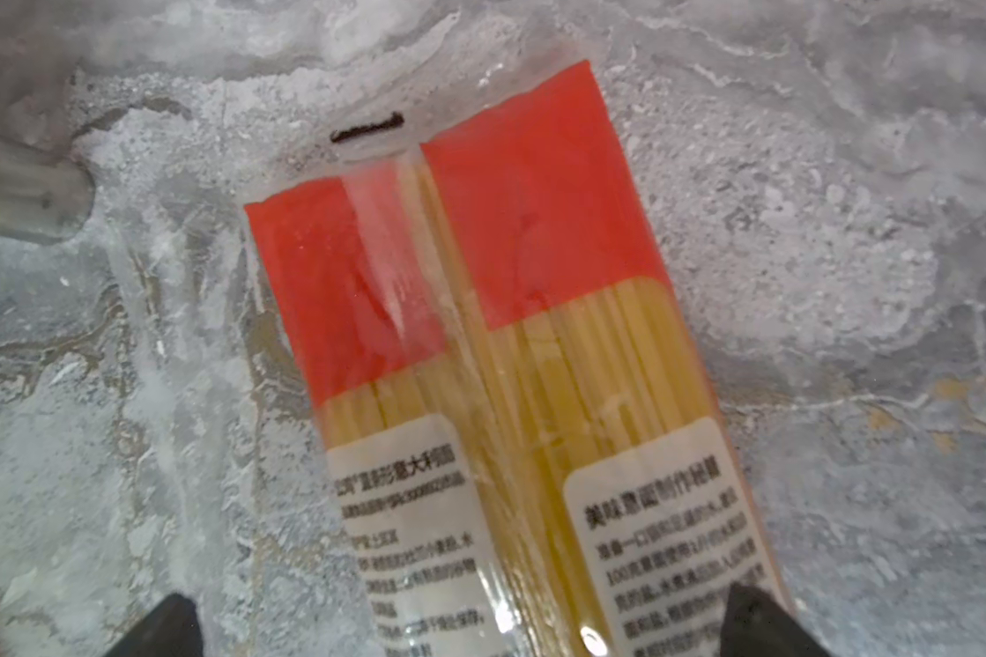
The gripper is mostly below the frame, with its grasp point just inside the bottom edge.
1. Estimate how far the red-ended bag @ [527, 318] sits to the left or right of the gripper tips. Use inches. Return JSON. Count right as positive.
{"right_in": 0.5}
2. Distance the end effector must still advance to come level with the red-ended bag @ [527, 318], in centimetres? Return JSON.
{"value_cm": 4.3}
